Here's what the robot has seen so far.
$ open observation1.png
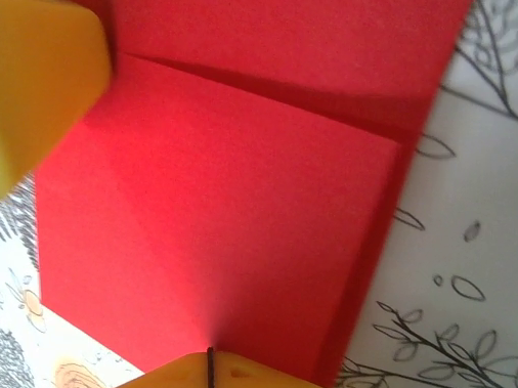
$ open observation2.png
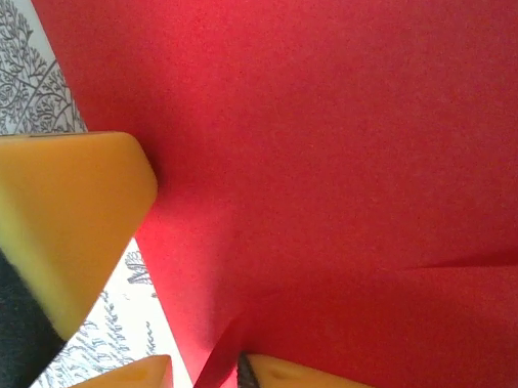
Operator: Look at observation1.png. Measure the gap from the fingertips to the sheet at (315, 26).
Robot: ~7.5 cm
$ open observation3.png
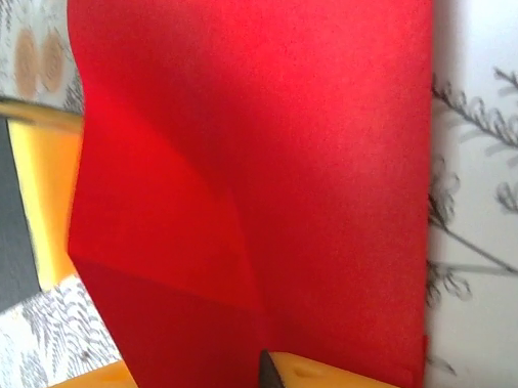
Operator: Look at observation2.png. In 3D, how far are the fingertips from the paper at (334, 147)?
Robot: ~5.9 cm
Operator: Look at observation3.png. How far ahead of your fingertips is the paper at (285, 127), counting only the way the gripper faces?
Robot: ~1.5 cm
